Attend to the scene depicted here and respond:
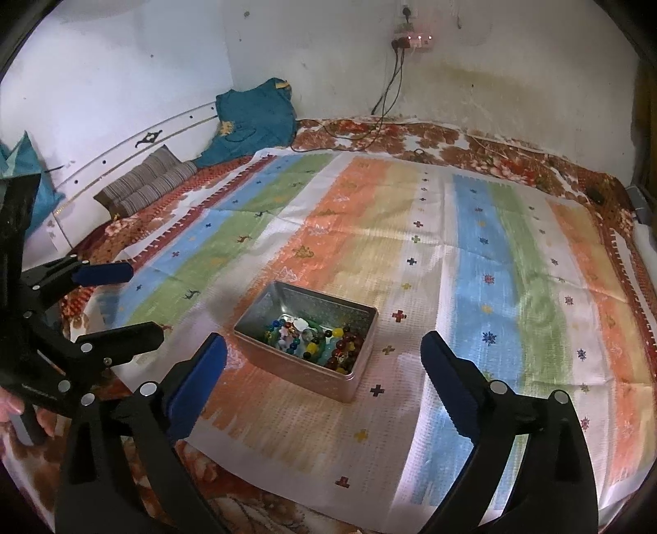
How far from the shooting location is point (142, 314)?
35.6cm

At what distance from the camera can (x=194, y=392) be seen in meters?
0.08

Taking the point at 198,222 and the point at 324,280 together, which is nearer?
the point at 324,280

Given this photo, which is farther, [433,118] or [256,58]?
[256,58]

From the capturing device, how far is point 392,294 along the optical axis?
0.37m

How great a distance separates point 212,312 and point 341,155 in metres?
0.65

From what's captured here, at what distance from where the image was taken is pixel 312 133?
962 mm

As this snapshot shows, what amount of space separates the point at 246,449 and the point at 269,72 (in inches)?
57.14

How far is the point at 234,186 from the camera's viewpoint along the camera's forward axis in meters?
0.72

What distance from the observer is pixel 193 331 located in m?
0.33

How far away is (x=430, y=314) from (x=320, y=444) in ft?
0.72

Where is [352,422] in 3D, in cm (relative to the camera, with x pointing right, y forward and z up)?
(2.6, 23.1, -16.2)

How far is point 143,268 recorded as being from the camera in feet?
1.47

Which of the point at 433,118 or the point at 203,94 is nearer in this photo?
the point at 433,118

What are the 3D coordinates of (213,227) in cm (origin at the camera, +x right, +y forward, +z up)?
(-26.9, 54.6, 9.6)

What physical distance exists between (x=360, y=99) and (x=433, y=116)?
0.33 meters

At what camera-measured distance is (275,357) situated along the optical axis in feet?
0.81
